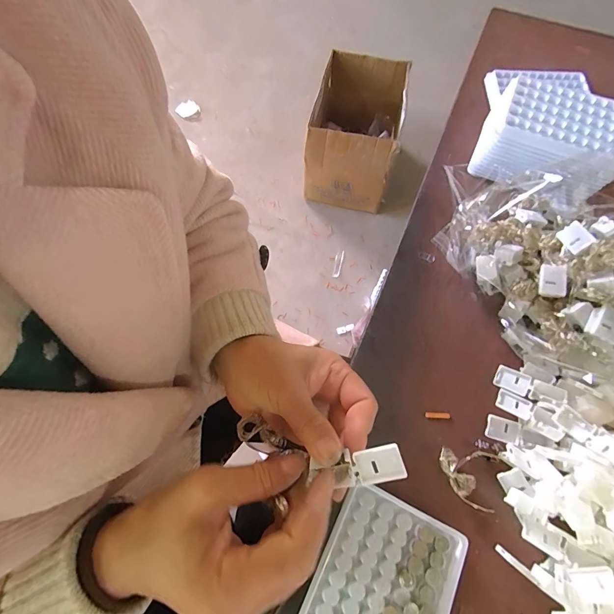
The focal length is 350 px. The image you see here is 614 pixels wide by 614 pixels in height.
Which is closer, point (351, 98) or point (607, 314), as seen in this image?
point (607, 314)

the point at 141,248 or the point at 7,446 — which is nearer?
the point at 7,446

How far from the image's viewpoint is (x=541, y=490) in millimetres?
293

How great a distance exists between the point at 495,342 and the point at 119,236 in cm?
34.9

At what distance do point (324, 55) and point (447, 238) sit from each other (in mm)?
1654

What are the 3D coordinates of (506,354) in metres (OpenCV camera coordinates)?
(0.196, 0.046, 0.356)

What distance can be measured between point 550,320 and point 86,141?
1.224 feet

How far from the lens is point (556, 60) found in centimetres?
53.5

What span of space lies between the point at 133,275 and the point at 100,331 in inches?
1.52

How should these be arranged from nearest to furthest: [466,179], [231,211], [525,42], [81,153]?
[81,153], [231,211], [466,179], [525,42]

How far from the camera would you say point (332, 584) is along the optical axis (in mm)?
276

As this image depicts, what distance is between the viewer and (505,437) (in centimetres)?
32.3

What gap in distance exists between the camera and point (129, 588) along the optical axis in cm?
19.9

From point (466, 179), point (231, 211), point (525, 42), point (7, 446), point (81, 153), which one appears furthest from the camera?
point (525, 42)

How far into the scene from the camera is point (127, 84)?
19.3cm

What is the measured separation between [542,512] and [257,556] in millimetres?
242

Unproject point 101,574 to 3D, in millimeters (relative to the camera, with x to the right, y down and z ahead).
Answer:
(-116, 149, 198)

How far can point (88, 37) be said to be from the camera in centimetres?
17.6

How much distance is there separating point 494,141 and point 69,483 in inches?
18.83

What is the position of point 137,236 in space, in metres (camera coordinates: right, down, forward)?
(-0.107, -0.045, 0.216)

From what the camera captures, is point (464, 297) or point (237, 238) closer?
point (237, 238)

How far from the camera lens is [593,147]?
36.3cm

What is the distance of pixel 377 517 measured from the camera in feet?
0.96
